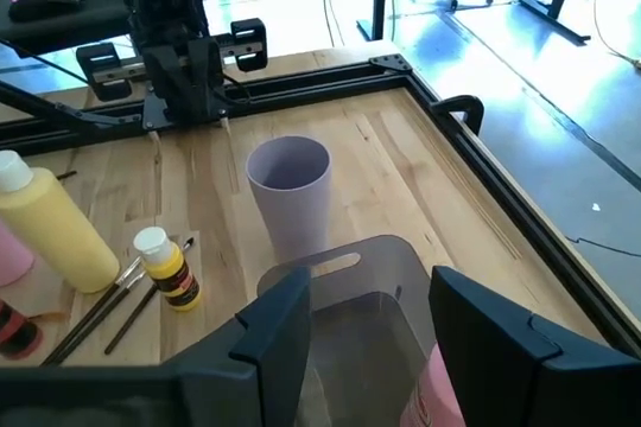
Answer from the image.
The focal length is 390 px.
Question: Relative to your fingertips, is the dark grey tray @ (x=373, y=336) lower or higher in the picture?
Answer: In the picture, the dark grey tray @ (x=373, y=336) appears lower than the fingertips.

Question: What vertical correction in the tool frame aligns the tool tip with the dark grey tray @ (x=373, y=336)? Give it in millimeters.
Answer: Move the gripper 185mm down.

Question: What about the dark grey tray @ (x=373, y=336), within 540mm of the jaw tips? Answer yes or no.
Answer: Yes.

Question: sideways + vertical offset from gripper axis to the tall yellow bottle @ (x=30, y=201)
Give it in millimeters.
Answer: You'd move 264mm left and 44mm down.

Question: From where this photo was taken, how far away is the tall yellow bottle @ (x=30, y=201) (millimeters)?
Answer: Looks like 310mm.

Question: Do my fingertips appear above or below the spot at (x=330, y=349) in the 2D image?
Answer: The fingertips appear above the spot at (x=330, y=349) in the 2D image.

